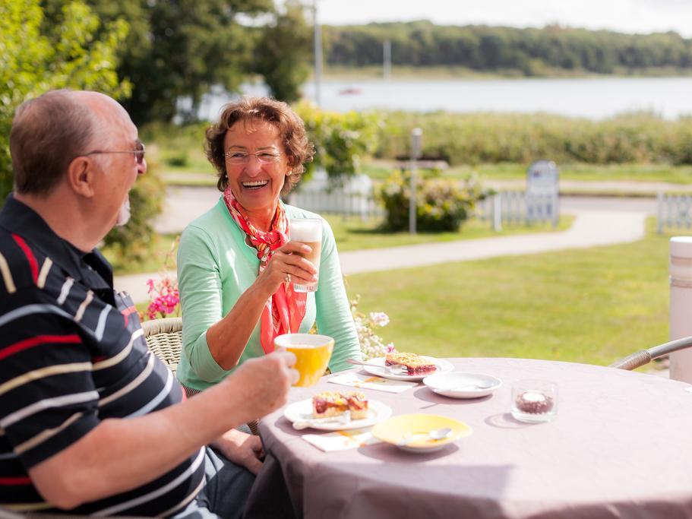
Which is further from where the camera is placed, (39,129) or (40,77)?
(40,77)

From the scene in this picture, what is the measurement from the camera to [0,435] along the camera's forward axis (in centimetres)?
157

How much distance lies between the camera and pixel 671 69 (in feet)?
184

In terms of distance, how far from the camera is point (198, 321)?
8.78ft

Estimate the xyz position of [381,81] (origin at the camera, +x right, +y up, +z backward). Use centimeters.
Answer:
(326, 1622, -7265)

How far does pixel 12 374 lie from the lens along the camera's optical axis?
58.4 inches

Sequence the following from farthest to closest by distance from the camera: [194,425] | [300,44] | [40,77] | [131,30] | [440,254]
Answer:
[300,44]
[131,30]
[440,254]
[40,77]
[194,425]

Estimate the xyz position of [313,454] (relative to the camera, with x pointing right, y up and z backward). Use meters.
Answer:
(-0.08, -0.46, -1.88)

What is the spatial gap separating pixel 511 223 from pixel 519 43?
61.1m

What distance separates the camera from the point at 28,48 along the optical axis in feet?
26.3

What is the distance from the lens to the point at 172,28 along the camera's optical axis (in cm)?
3404

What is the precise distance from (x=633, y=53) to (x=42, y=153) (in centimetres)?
6967

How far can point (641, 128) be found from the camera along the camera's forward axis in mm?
35689

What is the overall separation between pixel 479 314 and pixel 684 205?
8116 mm

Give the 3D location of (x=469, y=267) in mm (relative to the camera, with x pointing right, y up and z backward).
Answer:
(1704, -105, -10966)

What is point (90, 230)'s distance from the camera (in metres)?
1.75

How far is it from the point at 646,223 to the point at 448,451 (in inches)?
595

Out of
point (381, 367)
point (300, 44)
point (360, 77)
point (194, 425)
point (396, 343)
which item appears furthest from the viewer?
point (360, 77)

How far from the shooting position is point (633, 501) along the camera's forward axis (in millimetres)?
1636

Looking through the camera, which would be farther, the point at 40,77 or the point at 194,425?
the point at 40,77

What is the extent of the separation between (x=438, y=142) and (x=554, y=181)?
21.8 m

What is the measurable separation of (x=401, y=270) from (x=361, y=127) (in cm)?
428
